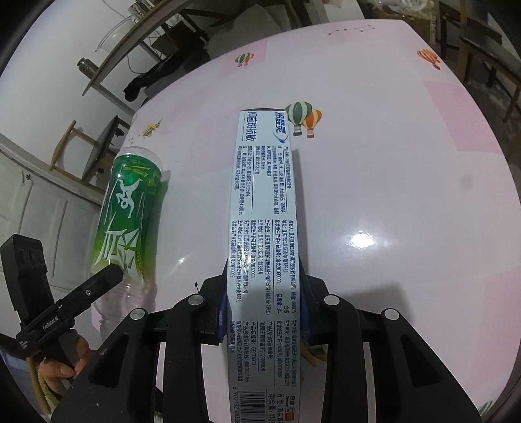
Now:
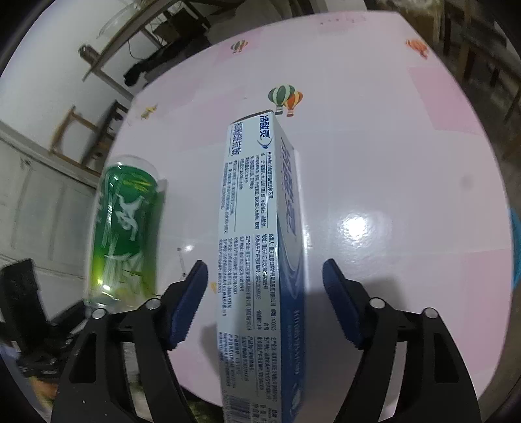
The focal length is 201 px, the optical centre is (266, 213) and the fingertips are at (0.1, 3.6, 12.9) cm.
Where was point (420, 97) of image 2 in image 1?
[439, 111]
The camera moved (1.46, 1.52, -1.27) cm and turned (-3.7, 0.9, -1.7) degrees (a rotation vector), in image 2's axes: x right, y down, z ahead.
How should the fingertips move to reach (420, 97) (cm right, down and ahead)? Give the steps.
Same point in image 1: (439, 111)
Lens distortion: too large to triangulate
Depth ≈ 12.0 cm
Right of the camera ≈ 14.3 cm
Down from the camera ≈ -10.9 cm
Offset = (right, down, depth) − fingertips = (14.3, -10.9, 12.0) − (0.1, 3.6, 12.9) = (14.2, -14.5, -0.9) cm
Would closing now pinch that exact spot? no
